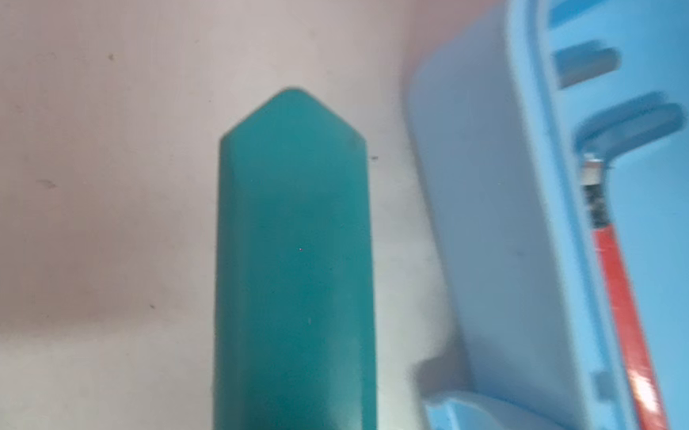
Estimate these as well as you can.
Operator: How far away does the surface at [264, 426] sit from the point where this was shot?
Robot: Depth: 8.0 centimetres.
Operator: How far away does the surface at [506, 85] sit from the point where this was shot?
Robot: Depth: 12.9 centimetres.
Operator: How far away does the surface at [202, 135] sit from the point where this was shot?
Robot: Depth: 16.4 centimetres.
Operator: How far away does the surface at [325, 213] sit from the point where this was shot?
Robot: Depth: 8.3 centimetres.
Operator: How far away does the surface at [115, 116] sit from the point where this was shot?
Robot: Depth: 15.5 centimetres.
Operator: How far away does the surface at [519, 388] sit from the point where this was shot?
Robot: Depth: 16.0 centimetres.
